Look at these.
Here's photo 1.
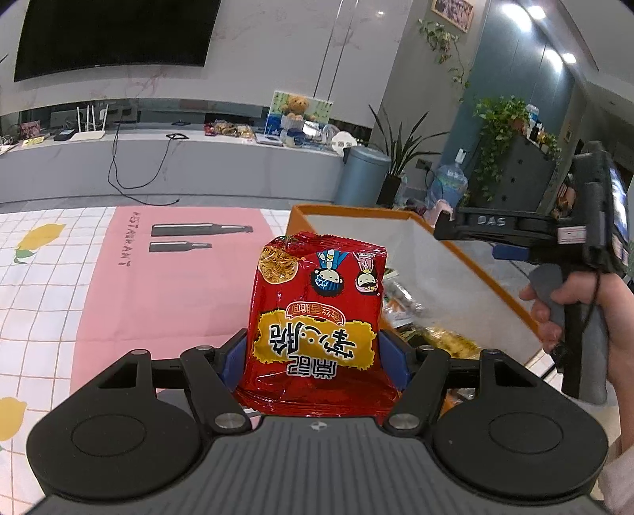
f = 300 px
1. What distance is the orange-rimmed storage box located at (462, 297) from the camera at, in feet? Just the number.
1.2
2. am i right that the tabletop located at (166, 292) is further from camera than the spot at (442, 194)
no
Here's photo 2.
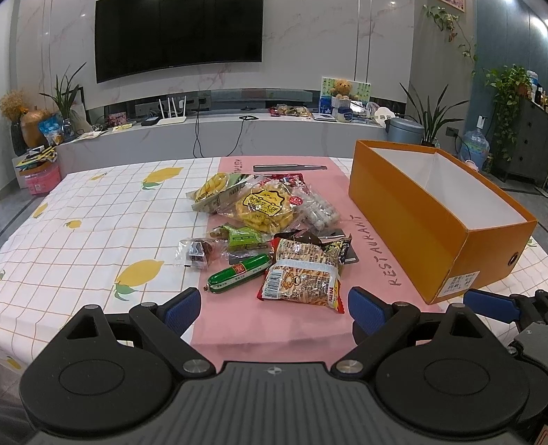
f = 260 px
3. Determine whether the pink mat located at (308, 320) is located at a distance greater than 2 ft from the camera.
no
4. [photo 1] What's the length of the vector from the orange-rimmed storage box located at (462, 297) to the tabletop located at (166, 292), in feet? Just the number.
1.3
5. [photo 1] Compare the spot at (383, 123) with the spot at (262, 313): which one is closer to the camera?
spot at (262, 313)
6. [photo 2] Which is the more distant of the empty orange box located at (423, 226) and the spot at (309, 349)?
empty orange box located at (423, 226)
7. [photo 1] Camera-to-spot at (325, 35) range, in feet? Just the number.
4.4
